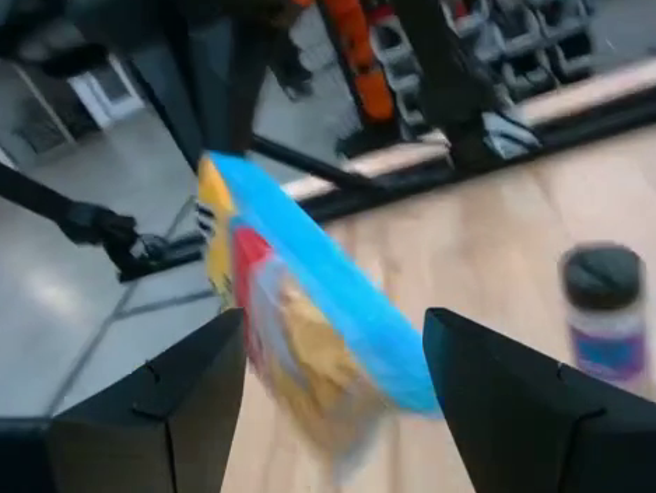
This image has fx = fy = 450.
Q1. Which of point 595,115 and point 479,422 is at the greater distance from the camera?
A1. Point 595,115.

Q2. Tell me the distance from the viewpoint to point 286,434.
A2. 42.0 cm.

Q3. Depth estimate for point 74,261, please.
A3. 339.5 cm.

